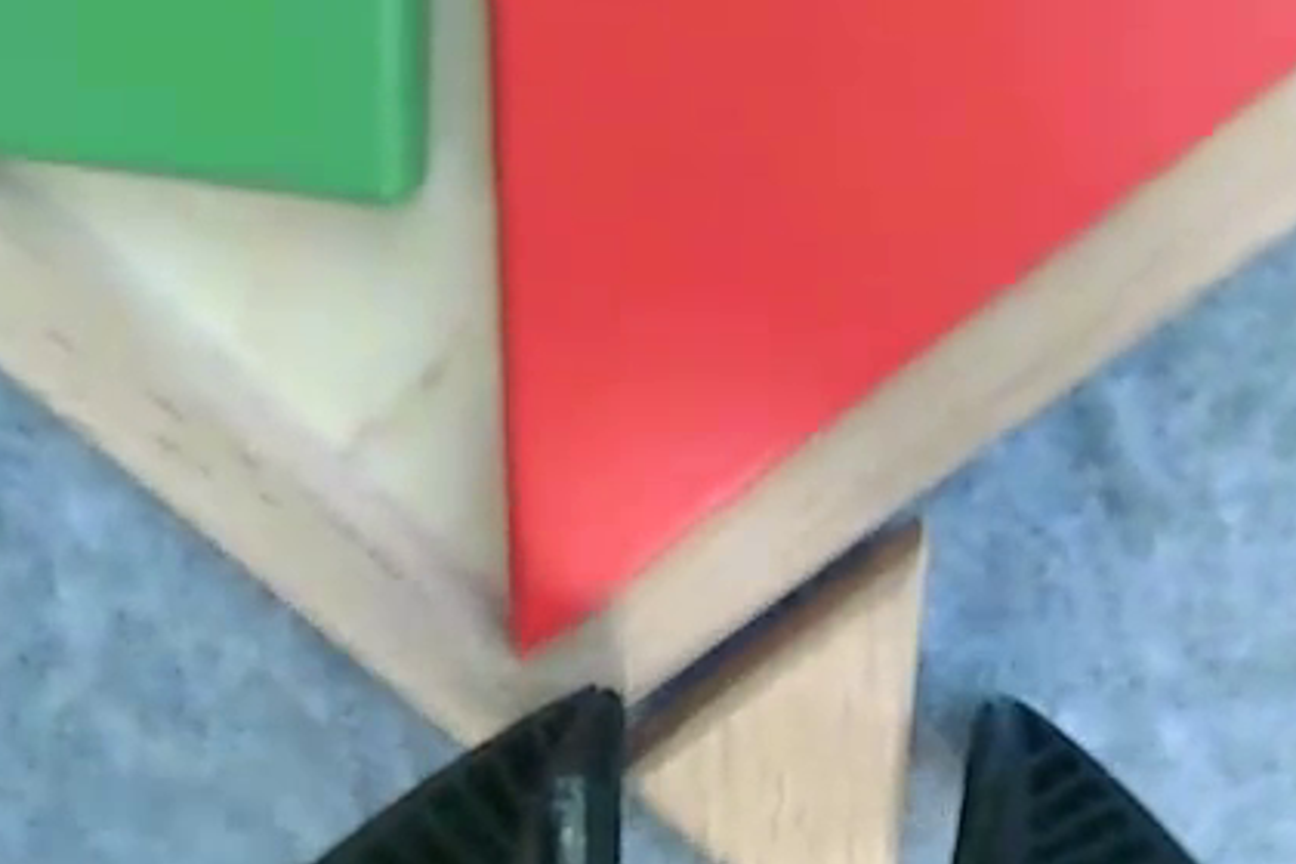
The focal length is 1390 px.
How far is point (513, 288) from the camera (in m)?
0.09
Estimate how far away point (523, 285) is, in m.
0.09
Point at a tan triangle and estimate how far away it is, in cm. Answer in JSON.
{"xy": [782, 766], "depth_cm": 11.5}
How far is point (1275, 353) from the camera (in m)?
0.10
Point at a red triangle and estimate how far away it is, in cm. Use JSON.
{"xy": [859, 16], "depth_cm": 8.5}
